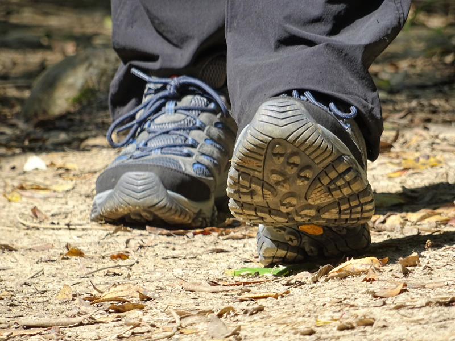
the rubber toe bumper seen at (149, 203) distance to camera ... 73.5 cm.
closest to lens, the spot at pixel (192, 34) or the small twig seen at (52, 320) ... The small twig seen at (52, 320).
the hiking shoe seen at (302, 181) observed depth ... 57.7 cm.
true distance the rubber toe bumper seen at (149, 203) to the blue shoelace seen at (167, 107) ... 10.9 cm.
sensor-to-blue shoelace seen at (167, 107) distance ... 79.7 cm.
